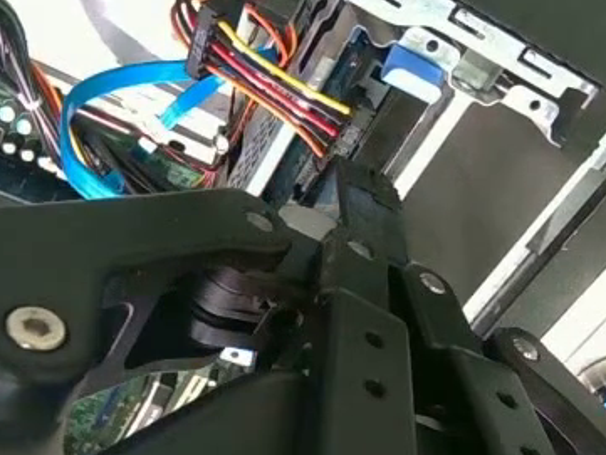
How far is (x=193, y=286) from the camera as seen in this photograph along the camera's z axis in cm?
10.7

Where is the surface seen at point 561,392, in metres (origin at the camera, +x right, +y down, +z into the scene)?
(0.043, 0.027, 0.109)

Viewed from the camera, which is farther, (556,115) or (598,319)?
(598,319)

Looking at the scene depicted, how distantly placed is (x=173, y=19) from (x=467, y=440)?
6.04 inches

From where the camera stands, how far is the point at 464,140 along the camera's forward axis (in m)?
0.316

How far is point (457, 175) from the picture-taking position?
12.13 inches

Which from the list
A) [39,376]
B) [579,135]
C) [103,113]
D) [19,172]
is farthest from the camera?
[19,172]

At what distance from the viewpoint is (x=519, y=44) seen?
169 mm

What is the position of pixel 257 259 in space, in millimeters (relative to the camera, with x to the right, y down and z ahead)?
(-7, 5, 108)

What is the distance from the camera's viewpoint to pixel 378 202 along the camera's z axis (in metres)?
0.147

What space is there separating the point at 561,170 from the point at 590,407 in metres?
0.114

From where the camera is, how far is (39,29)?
1.080 feet

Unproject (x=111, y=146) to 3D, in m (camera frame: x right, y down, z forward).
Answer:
(-0.084, -0.035, 0.294)

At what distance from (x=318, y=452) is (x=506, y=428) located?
0.103 feet

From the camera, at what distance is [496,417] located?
0.089 metres

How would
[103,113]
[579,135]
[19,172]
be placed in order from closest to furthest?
[579,135] → [103,113] → [19,172]

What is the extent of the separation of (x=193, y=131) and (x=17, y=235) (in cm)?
27.9

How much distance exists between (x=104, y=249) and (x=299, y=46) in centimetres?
16.8

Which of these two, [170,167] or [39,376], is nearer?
[39,376]

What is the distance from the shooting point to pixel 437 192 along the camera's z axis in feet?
1.055

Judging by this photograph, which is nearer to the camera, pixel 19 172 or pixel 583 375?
pixel 19 172

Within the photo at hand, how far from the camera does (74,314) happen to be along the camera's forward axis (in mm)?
75

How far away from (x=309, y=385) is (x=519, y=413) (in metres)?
0.031
